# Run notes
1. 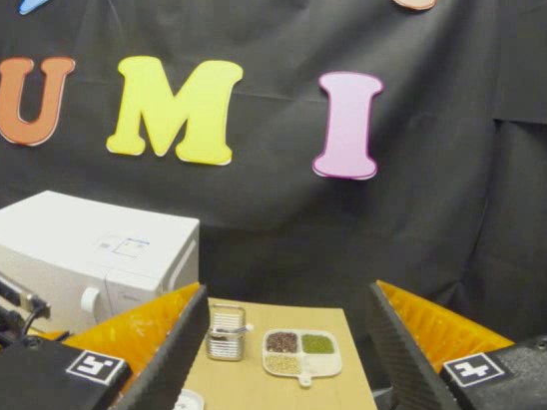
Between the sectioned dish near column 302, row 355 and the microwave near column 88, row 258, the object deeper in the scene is the sectioned dish.
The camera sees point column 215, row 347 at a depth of sixty centimetres.
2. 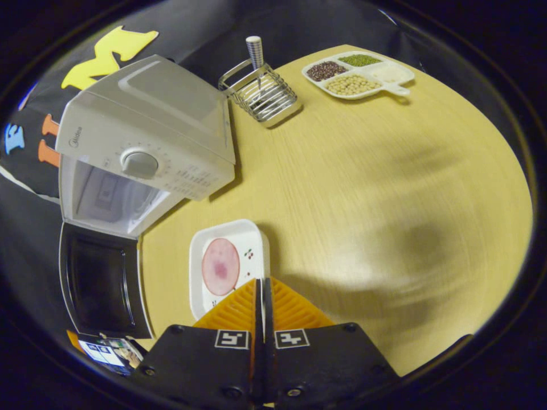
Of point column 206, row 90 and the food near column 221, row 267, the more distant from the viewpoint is point column 206, row 90.
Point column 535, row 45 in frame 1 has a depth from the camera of fifty-four centimetres.
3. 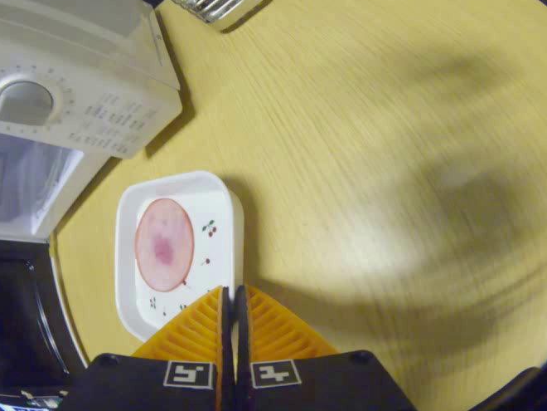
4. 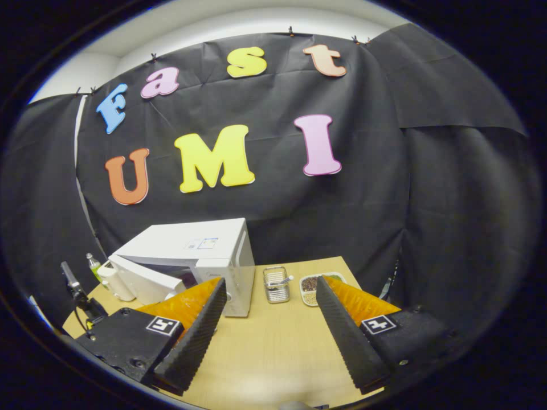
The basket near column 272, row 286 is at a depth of fifty-seven centimetres.
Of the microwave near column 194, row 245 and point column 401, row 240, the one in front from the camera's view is the microwave near column 194, row 245.
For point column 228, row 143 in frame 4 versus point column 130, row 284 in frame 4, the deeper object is point column 228, row 143 in frame 4.
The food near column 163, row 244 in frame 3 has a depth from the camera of nineteen centimetres.
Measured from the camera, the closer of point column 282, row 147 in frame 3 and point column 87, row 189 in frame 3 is point column 282, row 147 in frame 3.
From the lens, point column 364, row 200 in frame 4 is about seventy-seven centimetres away.
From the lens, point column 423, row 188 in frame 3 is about twelve centimetres away.
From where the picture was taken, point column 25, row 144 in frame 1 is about seventy-one centimetres away.
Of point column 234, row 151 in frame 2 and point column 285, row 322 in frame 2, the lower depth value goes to point column 285, row 322 in frame 2.
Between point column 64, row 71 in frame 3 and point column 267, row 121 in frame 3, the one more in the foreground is point column 64, row 71 in frame 3.
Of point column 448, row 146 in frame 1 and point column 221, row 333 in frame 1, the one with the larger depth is point column 448, row 146 in frame 1.
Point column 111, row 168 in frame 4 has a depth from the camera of sixty-four centimetres.
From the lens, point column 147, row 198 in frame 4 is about seventy-three centimetres away.
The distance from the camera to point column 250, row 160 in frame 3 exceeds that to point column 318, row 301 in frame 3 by three centimetres.
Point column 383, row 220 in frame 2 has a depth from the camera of fourteen centimetres.
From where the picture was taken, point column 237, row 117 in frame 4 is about seventy-four centimetres away.
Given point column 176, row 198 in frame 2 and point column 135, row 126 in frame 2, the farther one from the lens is point column 176, row 198 in frame 2.
